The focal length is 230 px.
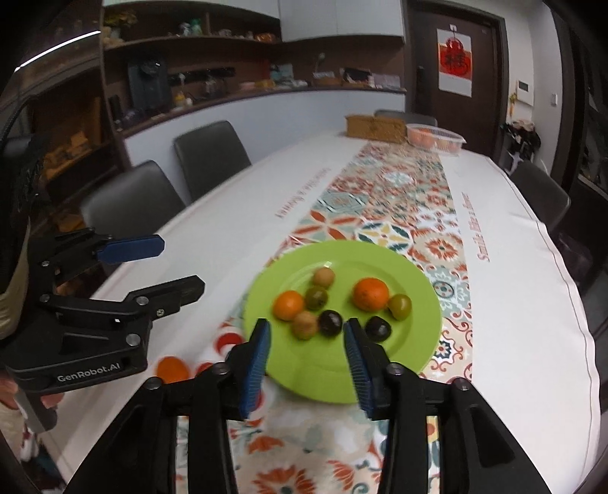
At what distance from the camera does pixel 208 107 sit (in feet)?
3.065

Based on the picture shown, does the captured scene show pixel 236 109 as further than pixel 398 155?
Yes

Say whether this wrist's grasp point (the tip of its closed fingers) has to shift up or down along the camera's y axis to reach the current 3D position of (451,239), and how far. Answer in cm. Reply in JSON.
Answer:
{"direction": "up", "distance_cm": 7.5}

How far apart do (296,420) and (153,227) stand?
81.6cm

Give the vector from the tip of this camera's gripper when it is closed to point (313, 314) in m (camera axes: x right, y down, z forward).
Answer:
(0.006, 0.023, 0.129)

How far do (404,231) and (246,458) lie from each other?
387 millimetres

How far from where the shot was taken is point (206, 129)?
92.7 centimetres

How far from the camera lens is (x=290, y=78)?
1.769 meters

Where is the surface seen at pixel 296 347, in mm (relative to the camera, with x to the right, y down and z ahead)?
(-11, 87, 227)

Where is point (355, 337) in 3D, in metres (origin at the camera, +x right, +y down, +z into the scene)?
(0.022, 0.034, 0.102)

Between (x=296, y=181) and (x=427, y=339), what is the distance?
1.548 feet

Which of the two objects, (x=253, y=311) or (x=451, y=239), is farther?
(x=451, y=239)

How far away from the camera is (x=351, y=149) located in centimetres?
76.6

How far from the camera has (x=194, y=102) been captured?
118.1 cm

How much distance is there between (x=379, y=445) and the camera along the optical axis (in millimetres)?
150

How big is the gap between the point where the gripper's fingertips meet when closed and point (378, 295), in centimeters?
12.8

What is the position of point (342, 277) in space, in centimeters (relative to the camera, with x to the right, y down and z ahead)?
(4.4, 2.1, 29.5)

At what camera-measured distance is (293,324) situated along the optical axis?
23.2cm

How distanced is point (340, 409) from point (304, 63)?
2466 mm

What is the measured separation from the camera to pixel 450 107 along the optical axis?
1.531 metres

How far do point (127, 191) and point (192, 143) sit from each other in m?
0.400

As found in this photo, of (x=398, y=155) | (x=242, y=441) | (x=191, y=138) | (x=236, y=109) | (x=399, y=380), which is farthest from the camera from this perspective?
(x=236, y=109)

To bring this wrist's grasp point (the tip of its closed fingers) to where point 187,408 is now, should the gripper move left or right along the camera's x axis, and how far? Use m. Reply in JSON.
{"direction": "left", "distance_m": 0.040}

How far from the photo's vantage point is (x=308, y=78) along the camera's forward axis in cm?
171.8

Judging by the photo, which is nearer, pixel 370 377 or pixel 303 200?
pixel 370 377

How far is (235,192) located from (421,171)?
0.522m

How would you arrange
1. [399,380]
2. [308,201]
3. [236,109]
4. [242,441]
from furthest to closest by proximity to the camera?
[236,109] → [308,201] → [242,441] → [399,380]
